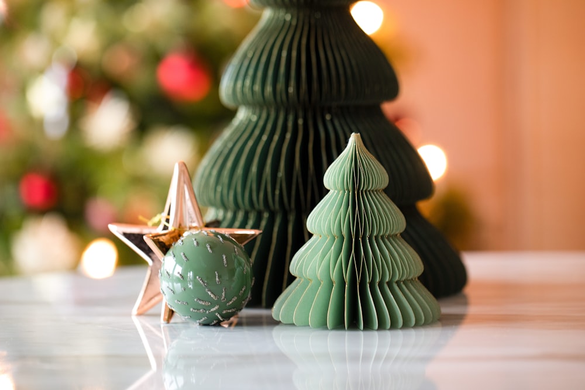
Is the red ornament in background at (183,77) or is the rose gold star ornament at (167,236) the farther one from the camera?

The red ornament in background.

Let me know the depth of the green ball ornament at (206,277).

74.9 centimetres.

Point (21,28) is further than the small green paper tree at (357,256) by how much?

90.2 centimetres.

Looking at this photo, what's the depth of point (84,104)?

159.1 centimetres.

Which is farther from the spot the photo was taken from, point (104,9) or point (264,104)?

Point (104,9).

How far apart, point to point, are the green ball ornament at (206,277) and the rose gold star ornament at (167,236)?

5.5 centimetres.

